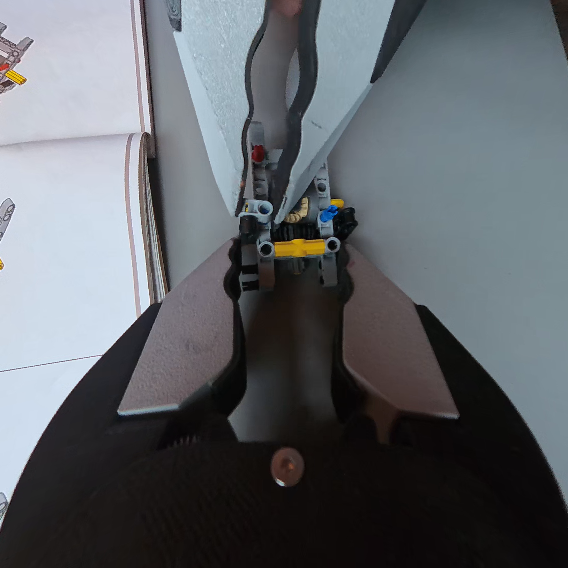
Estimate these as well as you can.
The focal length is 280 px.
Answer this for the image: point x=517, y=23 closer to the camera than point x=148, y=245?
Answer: no
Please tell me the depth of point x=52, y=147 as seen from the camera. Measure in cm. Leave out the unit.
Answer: 15
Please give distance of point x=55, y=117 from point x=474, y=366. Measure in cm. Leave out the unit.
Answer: 23
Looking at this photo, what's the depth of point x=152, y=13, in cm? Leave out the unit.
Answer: 18
